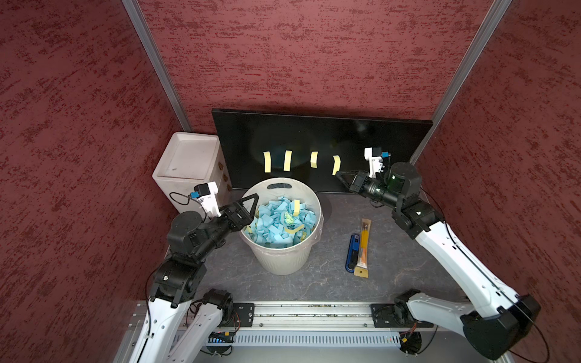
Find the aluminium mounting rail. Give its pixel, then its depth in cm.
(270, 316), 76.6 cm
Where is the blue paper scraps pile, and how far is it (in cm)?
(284, 222), 74.0 cm
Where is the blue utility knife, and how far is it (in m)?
(352, 257), 0.859 m
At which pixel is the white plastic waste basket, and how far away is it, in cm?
(283, 230), 71.3 cm
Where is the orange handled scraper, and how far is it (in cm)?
(361, 270), 84.5 cm
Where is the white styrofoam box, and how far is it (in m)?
(190, 160), 0.891 m
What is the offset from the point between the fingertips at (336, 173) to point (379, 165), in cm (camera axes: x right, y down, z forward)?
11.0, -2.1, -5.5
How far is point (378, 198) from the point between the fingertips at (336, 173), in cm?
14.9
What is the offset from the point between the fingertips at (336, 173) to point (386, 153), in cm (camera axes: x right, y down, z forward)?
12.8, -5.4, -6.3
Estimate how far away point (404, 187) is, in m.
0.51
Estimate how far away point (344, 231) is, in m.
0.96
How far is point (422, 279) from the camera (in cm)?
83.6
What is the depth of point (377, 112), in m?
1.03
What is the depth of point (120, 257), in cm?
69.7
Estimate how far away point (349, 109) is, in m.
1.02
